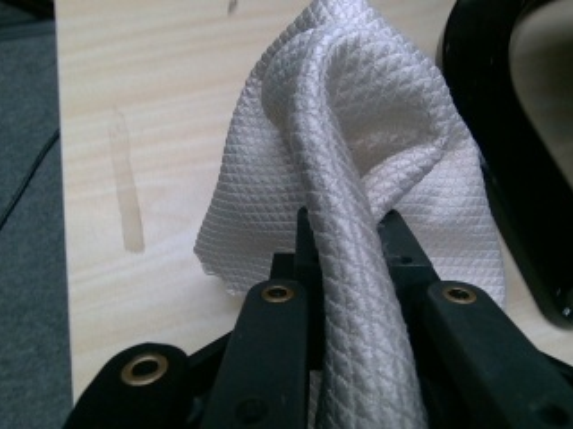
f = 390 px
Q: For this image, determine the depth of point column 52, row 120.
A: 999 mm
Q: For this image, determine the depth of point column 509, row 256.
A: 182 mm
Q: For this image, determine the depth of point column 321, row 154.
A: 83 mm
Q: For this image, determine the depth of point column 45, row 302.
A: 819 mm
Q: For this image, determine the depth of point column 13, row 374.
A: 769 mm
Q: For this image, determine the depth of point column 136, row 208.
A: 200 mm
